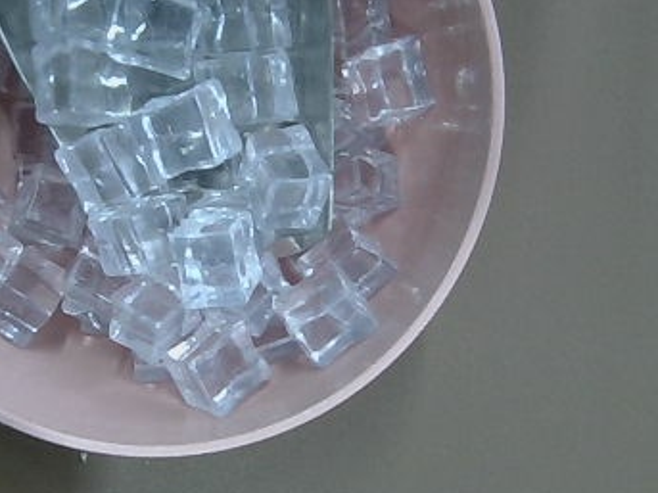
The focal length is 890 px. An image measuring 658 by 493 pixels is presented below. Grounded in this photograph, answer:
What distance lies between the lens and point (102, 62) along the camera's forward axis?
0.844 feet

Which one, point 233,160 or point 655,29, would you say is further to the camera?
point 655,29

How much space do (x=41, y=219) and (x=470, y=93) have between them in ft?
0.47

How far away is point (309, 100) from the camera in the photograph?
0.27 m

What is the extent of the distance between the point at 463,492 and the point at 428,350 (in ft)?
0.20

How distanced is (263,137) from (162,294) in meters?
0.06

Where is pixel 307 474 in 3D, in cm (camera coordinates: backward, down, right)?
(-35.7, 9.3, -0.9)

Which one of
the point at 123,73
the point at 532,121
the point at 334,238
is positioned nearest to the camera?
the point at 123,73

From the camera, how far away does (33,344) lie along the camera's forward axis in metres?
0.29

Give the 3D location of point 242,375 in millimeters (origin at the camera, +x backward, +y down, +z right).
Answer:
(-275, 40, -27)

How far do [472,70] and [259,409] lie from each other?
0.12 meters

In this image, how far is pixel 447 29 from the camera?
282 mm

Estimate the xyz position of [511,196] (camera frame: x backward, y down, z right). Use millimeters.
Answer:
(-358, -19, 71)

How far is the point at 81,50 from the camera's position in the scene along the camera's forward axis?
0.842ft

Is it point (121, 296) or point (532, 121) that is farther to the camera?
point (532, 121)

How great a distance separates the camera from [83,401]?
276 mm

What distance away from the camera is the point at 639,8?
1.177 ft

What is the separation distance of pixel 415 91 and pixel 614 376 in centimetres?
15.1

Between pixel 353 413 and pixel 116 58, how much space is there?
174 mm

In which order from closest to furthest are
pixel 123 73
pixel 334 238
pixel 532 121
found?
pixel 123 73, pixel 334 238, pixel 532 121

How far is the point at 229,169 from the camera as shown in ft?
0.86

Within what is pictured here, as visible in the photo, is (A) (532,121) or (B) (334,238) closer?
(B) (334,238)

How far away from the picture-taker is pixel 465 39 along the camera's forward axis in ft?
0.90
